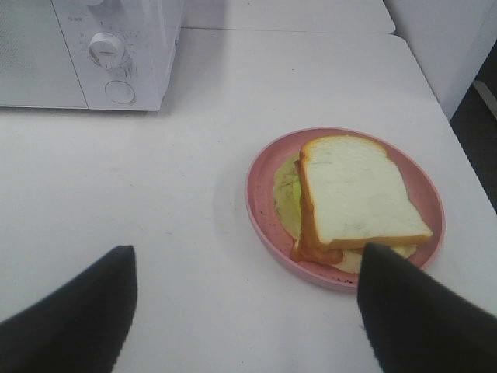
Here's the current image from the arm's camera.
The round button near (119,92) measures 35 millimeters across.
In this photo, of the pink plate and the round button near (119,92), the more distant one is the round button.
